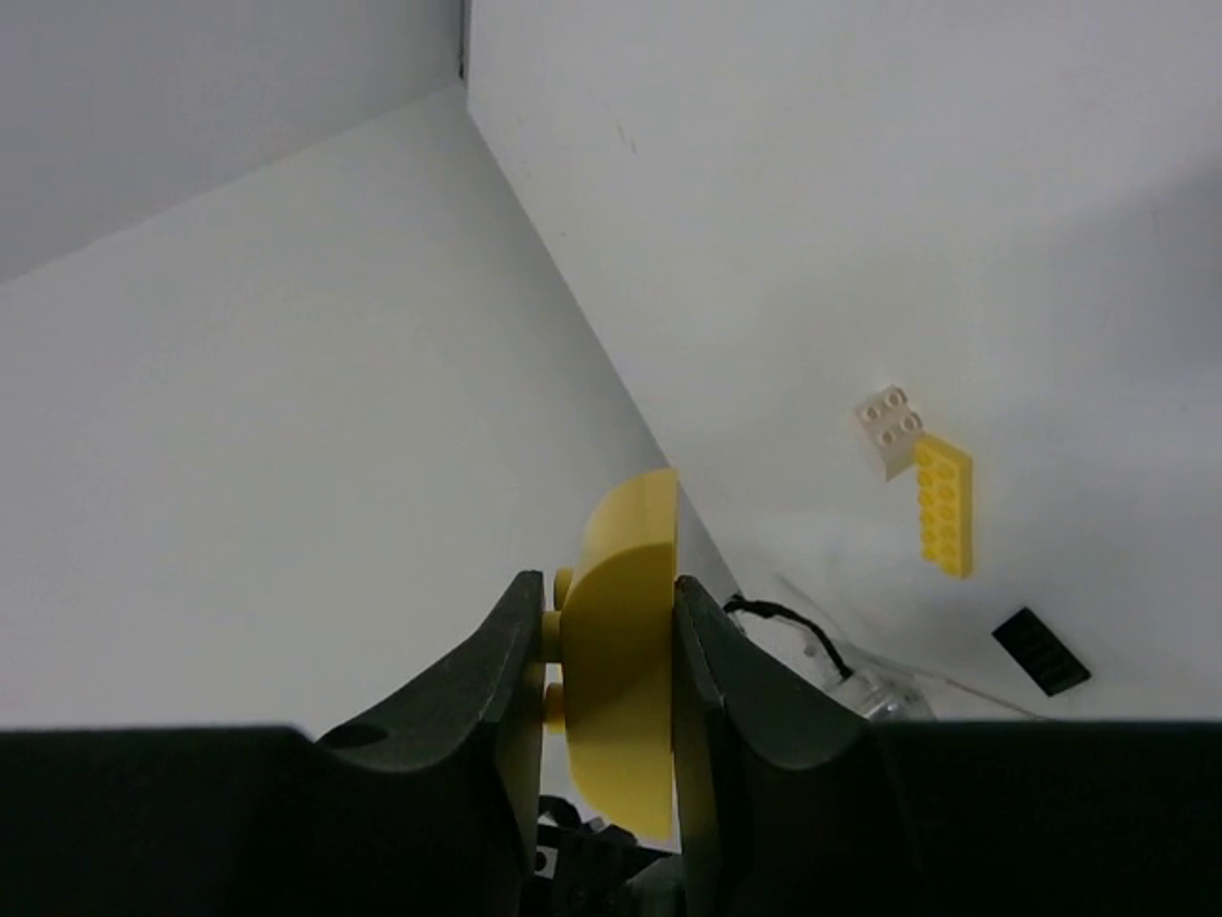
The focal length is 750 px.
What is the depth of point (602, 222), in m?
0.704
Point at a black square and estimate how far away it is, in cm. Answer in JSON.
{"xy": [1041, 652], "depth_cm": 42.6}
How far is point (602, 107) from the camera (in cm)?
57.2
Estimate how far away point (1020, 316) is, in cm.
31.9
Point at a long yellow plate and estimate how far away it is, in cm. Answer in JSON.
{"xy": [946, 501], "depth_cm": 42.5}
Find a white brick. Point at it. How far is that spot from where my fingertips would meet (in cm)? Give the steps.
Where the fingertips would meet: at (610, 577), depth ≈ 14.9 cm
White brick: at (888, 430), depth ≈ 42.0 cm
Forward = object depth − fingertip depth = 42.0 − 14.9 = 27.1 cm
Right of the fingertips ≈ 15.0 cm
Down from the fingertips ≈ -4.2 cm
Distance = √(forward² + right² + down²) = √(27.1² + 15.0² + (-4.2)²) = 31.3 cm
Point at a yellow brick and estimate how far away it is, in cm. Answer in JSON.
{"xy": [625, 660], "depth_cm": 12.9}
